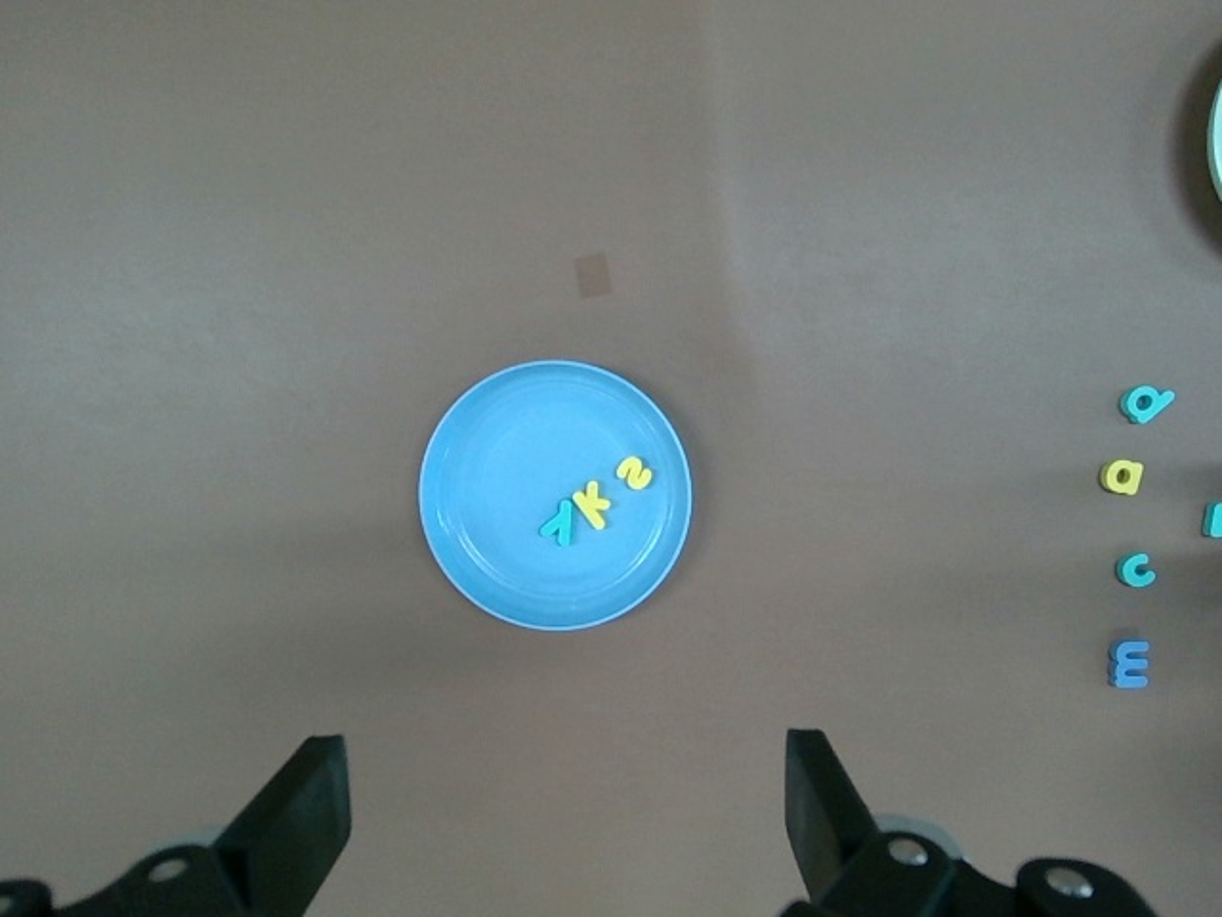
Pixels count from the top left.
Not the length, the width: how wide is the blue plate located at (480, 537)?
The span of the blue plate located at (480, 537) from edge to edge is 19.9 centimeters.

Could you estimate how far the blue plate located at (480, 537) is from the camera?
The blue plate located at (480, 537) sits 55.4 centimeters from the camera.

